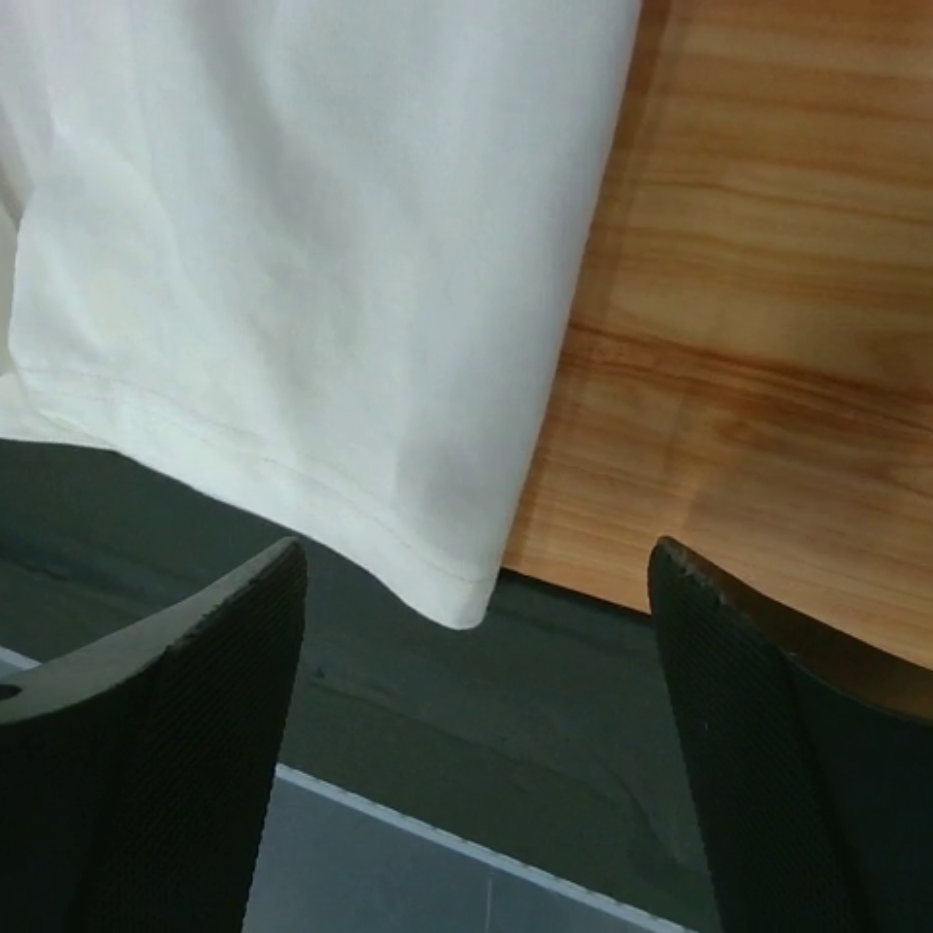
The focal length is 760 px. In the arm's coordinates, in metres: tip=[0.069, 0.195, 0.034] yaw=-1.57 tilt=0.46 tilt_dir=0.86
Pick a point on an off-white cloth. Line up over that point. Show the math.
Off-white cloth: at (284, 280)
Spot straight below the gripper: (509, 515)
Gap right in the picture ≈ -0.051 m
Gap up in the picture ≈ 0.045 m
Picture right, in the arm's axes = (cos(yaw), sin(yaw)) = (cos(-1.57), sin(-1.57)) = (0.001, -1.000)
Picture up, in the arm's axes = (-sin(yaw), cos(yaw)) = (1.000, 0.001)
Move = gap right × picture right + gap up × picture up = -0.051 × (0.001, -1.000) + 0.045 × (1.000, 0.001) = (0.045, 0.051) m
Target = tip + move = (0.069, 0.195) + (0.045, 0.051) = (0.114, 0.246) m
Length of the move = √(0.045² + 0.051²) = 0.068 m
Lined up already (within 0.02 m)? 0.068 ≥ 0.02, so no
